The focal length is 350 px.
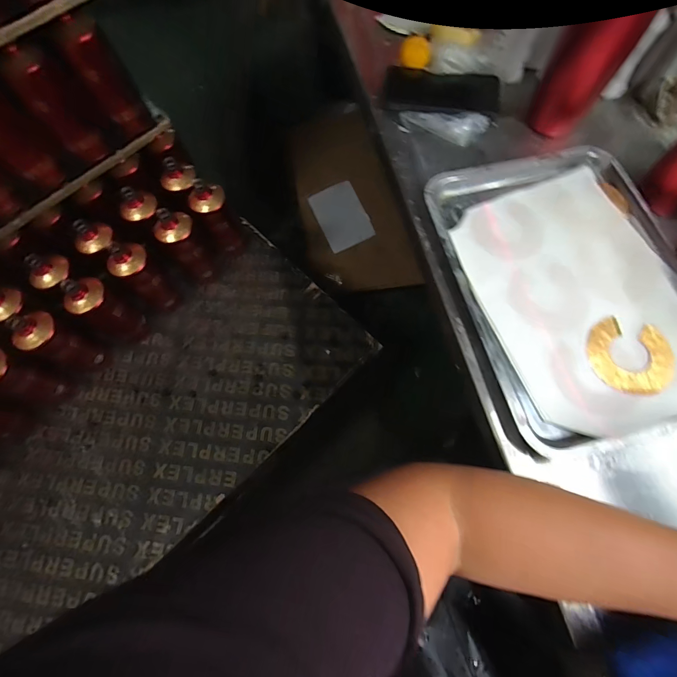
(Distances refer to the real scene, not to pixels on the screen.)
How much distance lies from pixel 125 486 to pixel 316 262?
2.502ft

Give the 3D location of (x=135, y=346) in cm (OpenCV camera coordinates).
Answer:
(-45.7, 1.8, 77.7)

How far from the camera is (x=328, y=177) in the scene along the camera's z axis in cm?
110.6

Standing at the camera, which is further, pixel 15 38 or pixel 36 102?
pixel 36 102

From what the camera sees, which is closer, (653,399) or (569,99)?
(653,399)

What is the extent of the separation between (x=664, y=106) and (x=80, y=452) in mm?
1158

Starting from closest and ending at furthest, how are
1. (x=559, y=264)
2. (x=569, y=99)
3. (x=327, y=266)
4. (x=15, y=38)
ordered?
(x=559, y=264) → (x=569, y=99) → (x=15, y=38) → (x=327, y=266)

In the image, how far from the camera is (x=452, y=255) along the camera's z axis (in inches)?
15.49

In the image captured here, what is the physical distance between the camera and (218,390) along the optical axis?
2.407 feet

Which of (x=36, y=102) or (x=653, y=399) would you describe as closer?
(x=653, y=399)

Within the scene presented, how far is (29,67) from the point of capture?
0.545m

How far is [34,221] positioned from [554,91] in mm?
939

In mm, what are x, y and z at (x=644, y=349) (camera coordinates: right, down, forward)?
(321, 12, 363)

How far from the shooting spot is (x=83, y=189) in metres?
0.714

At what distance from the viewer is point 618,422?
1.082 feet

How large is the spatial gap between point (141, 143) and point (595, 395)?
908mm

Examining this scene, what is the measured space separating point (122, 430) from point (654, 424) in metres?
0.862

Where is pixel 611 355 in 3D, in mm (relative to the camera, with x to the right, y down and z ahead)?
(286, 18, 363)

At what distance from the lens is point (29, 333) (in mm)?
616

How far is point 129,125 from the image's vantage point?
0.696 meters

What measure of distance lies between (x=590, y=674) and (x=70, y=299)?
86.0cm

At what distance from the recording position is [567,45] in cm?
41.1

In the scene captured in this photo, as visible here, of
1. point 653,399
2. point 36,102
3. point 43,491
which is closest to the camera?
point 653,399
